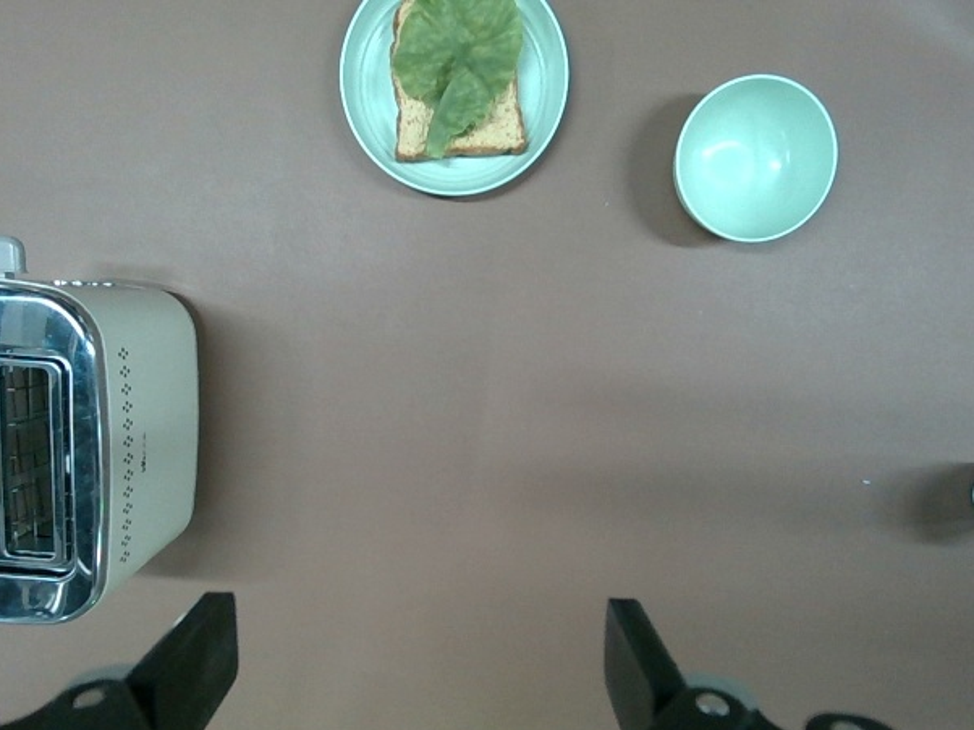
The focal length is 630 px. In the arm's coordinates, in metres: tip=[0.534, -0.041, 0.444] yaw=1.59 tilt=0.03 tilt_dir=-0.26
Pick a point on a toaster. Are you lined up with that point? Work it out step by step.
Toaster: at (73, 373)
Going straight down, the gripper lands at: (455, 405)
Gap right in the image ≈ -0.259 m
Gap up in the image ≈ 0.051 m
Image right, in the arm's axes = (cos(yaw), sin(yaw)) = (cos(1.59), sin(1.59)) = (-0.019, 1.000)
Image up, in the arm's axes = (-sin(yaw), cos(yaw)) = (-1.000, -0.019)
Move = gap right × image right + gap up × image up = -0.259 × (-0.019, 1.000) + 0.051 × (-1.000, -0.019) = (-0.046, -0.260) m
Goal = tip + move = (0.534, -0.041) + (-0.046, -0.260) = (0.488, -0.301) m
Length of the move = √((-0.046)² + (-0.260)²) = 0.264 m
Lined up (within 0.02 m)? 0.264 ≥ 0.02, so no
